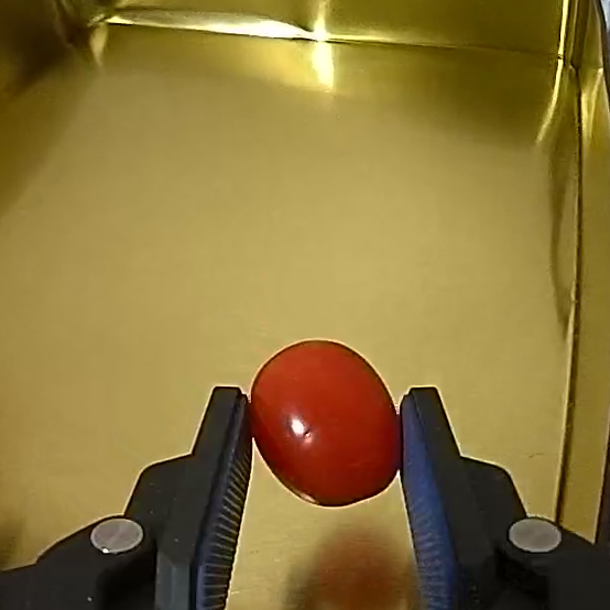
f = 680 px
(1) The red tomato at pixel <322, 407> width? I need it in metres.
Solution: 0.025 metres.
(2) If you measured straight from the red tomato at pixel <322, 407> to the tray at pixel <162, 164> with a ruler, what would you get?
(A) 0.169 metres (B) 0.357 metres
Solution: (A) 0.169 metres
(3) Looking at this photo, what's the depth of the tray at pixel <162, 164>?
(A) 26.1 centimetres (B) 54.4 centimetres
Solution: (A) 26.1 centimetres
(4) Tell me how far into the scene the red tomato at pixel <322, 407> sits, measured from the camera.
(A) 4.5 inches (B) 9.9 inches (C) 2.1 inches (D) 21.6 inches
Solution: (A) 4.5 inches
